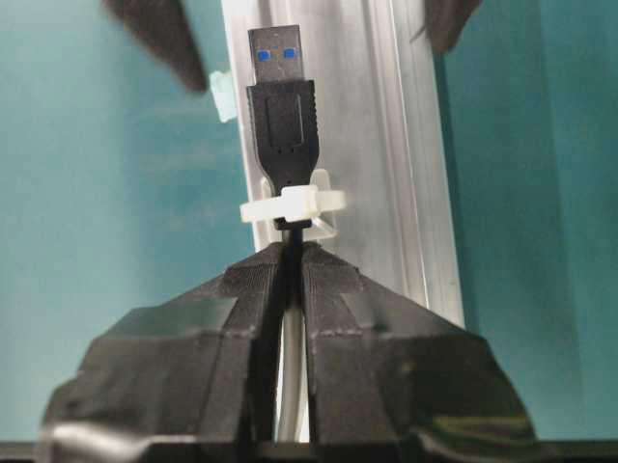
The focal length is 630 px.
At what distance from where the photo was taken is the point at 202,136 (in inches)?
8.43

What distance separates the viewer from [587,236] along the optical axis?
214 mm

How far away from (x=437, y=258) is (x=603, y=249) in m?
0.066

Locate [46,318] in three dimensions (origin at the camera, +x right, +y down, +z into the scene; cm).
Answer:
(-9.0, 2.7, 22.0)

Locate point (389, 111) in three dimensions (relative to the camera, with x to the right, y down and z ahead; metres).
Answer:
(0.025, -0.039, 0.188)

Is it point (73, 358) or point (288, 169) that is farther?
point (73, 358)

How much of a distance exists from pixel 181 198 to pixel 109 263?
1.34 inches

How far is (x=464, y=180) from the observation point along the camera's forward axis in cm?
21.4

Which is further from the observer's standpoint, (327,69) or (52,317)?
(52,317)

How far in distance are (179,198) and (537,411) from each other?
0.475ft

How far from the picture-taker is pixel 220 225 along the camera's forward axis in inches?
8.51

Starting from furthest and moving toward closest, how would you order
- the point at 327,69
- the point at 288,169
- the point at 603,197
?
the point at 603,197 → the point at 327,69 → the point at 288,169

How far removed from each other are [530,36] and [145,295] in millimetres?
158

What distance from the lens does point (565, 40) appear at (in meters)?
0.209

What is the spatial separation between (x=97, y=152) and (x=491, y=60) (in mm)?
137

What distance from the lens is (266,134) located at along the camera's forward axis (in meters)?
0.153

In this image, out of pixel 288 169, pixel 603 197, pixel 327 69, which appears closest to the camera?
pixel 288 169

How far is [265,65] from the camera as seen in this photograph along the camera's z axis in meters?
0.151

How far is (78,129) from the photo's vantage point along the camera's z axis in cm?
21.5

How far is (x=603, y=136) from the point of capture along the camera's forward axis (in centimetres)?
21.2

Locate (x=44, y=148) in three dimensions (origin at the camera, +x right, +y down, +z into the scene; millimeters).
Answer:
(-89, -32, 216)

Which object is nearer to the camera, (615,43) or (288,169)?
(288,169)

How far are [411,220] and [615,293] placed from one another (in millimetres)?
82
